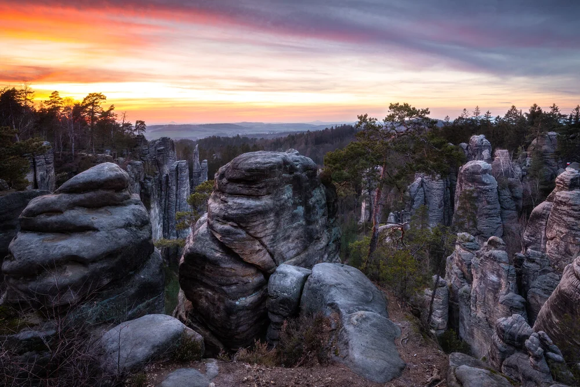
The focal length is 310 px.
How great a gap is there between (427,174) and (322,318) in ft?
37.3

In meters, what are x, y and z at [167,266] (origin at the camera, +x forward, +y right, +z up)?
(36.66, -14.38, -8.57)

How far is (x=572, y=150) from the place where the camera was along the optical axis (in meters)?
38.8

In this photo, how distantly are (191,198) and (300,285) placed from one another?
15.0m

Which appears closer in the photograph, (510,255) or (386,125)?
(386,125)

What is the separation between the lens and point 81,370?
6023mm

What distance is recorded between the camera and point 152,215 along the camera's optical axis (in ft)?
135

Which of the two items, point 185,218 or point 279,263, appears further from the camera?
point 185,218

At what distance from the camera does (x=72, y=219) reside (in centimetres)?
1123

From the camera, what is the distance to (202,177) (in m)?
65.1

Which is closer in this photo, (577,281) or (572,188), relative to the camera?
(577,281)

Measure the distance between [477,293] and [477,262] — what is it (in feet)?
7.82

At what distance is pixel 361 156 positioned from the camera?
17.9m

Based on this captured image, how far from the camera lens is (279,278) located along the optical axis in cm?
1388

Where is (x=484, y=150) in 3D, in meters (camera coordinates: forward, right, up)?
(43.59, 27.13, 5.98)

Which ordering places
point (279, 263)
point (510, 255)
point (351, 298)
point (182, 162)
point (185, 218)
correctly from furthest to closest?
point (182, 162), point (510, 255), point (185, 218), point (279, 263), point (351, 298)

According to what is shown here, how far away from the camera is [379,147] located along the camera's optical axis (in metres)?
17.4

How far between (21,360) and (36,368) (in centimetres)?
46

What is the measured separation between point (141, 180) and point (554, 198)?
42.4 metres

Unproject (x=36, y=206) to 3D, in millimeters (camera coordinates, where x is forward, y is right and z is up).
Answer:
(11242, -9103, -480)

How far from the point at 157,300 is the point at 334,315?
24.2 feet

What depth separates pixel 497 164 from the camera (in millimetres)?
43062

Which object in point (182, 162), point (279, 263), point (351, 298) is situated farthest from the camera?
point (182, 162)
